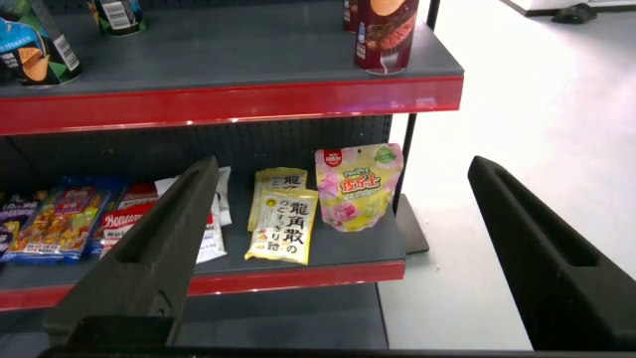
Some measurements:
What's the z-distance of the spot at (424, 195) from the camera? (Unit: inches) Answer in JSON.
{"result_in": 66.4}
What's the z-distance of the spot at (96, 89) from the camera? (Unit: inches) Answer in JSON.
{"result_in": 14.7}
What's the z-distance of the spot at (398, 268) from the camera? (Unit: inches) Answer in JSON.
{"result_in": 28.0}
